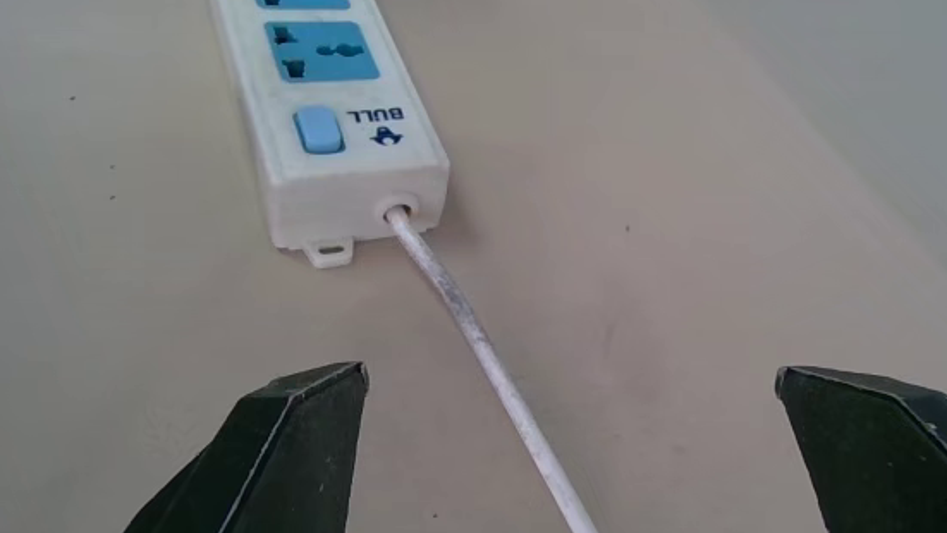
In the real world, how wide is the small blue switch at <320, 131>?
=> Roughly 0.013 metres
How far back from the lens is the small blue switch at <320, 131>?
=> Roughly 0.208 metres
